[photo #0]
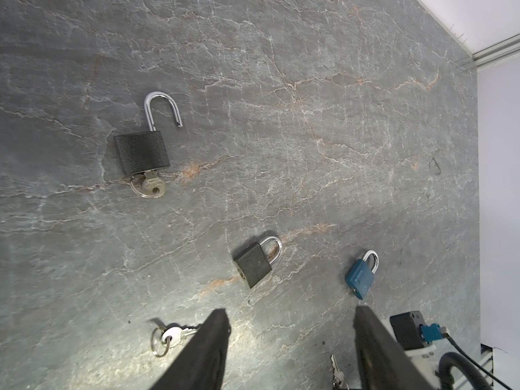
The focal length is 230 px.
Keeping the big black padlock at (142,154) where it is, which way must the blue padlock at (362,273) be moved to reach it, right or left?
Left.
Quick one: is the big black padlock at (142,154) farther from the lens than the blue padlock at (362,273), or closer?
Closer.
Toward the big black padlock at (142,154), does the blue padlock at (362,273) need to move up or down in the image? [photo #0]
Up.
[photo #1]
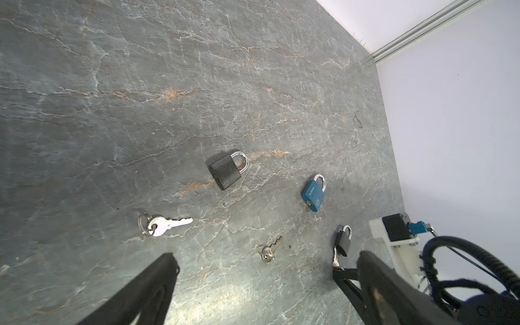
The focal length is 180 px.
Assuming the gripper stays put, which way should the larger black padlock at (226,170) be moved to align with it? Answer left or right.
Right.
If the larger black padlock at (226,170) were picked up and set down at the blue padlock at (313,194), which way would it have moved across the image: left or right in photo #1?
Right.
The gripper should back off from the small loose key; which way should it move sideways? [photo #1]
Left.
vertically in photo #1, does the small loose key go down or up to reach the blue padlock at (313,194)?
Up.
